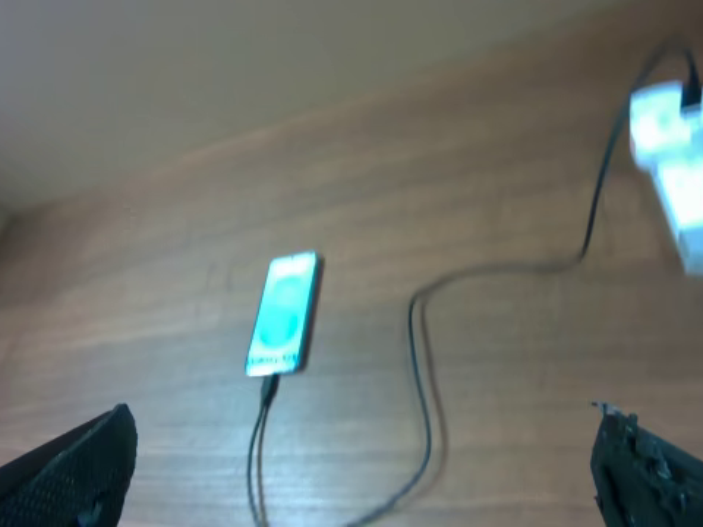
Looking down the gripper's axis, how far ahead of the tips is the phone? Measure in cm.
Approx. 36.6 centimetres.

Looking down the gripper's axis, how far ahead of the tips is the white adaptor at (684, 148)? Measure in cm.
Approx. 34.4 centimetres.

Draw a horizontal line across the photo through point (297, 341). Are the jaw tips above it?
No.

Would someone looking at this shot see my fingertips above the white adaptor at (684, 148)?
No.

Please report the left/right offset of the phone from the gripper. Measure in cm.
Left by 9.6 centimetres.

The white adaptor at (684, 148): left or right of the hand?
Right.

